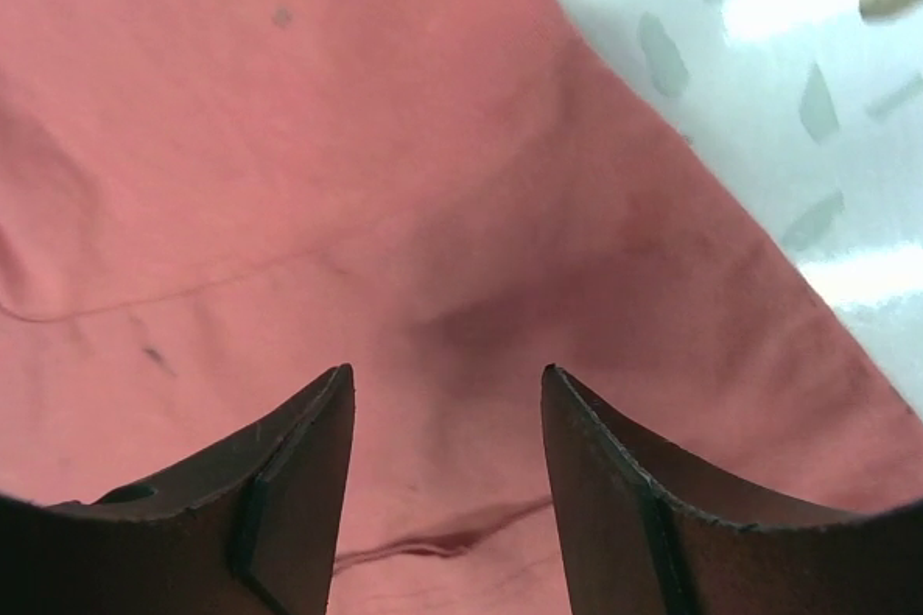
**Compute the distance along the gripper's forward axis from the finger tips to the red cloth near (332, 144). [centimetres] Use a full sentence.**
The axial distance from the jaws to the red cloth near (332, 144) is 5.2cm.

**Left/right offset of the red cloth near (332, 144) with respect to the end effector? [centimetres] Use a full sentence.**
The side offset from the fingertips to the red cloth near (332, 144) works out to 3.0cm left.

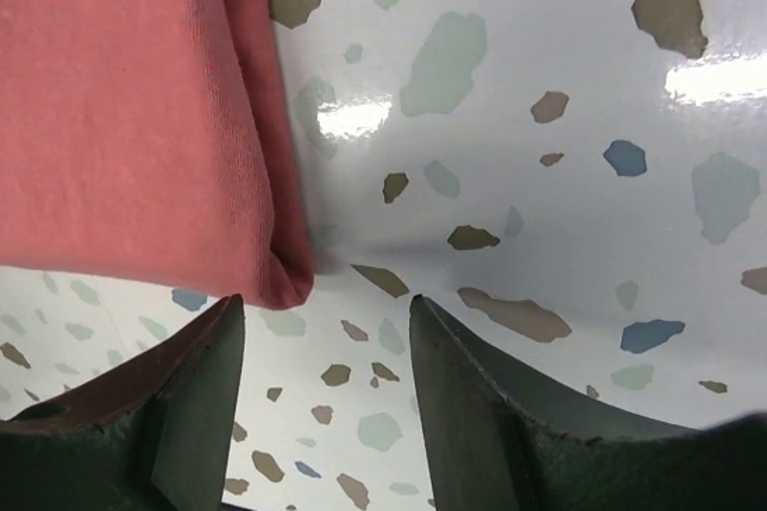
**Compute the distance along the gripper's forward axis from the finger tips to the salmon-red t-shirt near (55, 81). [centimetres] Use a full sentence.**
The axial distance from the jaws to the salmon-red t-shirt near (55, 81) is 5.9cm.

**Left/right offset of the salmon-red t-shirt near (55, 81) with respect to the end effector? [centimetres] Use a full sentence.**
The side offset from the fingertips to the salmon-red t-shirt near (55, 81) works out to 8.1cm left.

